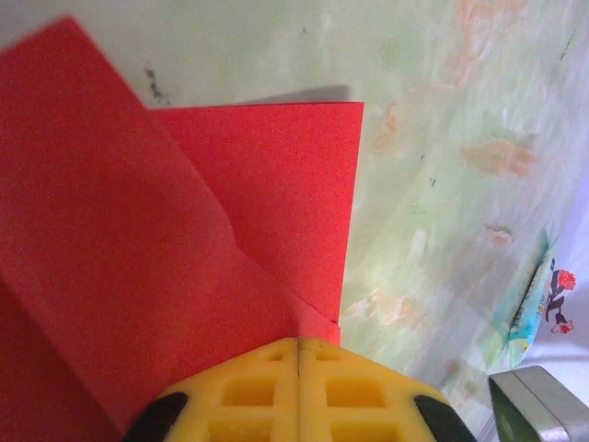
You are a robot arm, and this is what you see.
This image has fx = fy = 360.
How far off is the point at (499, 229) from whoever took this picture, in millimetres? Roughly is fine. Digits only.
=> 229
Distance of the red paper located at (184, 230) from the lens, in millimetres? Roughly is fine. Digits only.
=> 60
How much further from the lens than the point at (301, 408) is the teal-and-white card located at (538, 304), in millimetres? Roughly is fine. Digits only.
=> 327
